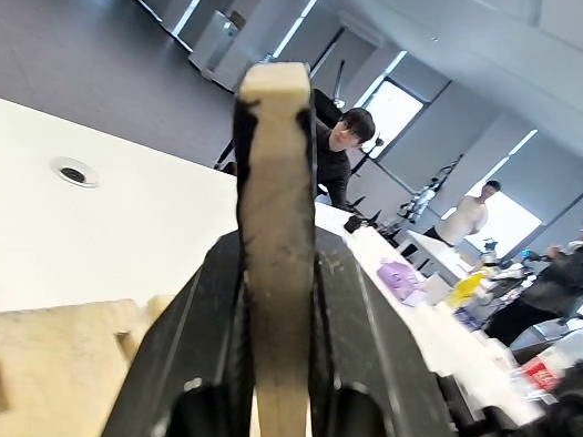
estimated 3D distance, the spot at (3, 258) to the spot at (48, 373):
5 inches.
d(the spot at (415, 348), the spot at (38, 168)):
19 inches.
the spot at (48, 373)-the spot at (38, 168) closer to camera:
The spot at (48, 373).
depth of the spot at (493, 377):
35 inches.
the spot at (254, 367) camera depth:
3 inches.
